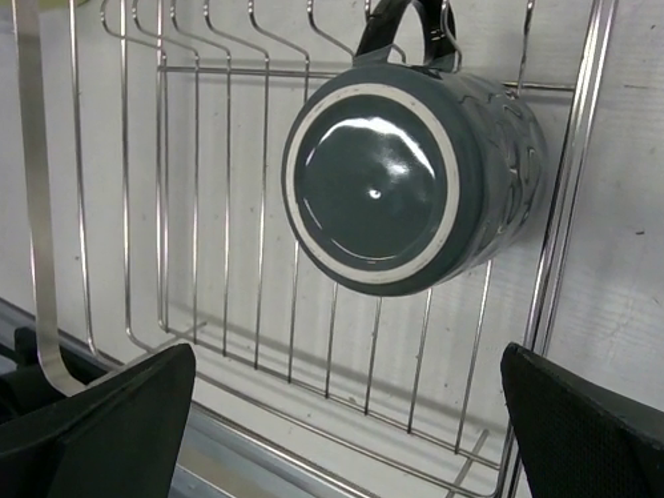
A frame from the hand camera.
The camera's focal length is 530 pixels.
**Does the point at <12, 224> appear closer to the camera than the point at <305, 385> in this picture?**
No.

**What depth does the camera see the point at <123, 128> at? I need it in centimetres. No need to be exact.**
About 43 cm.

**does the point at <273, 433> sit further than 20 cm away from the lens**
Yes.

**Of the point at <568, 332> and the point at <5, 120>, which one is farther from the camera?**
The point at <5, 120>.

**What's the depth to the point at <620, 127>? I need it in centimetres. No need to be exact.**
About 24 cm.

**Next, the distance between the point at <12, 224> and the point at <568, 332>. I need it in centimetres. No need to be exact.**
About 57 cm.

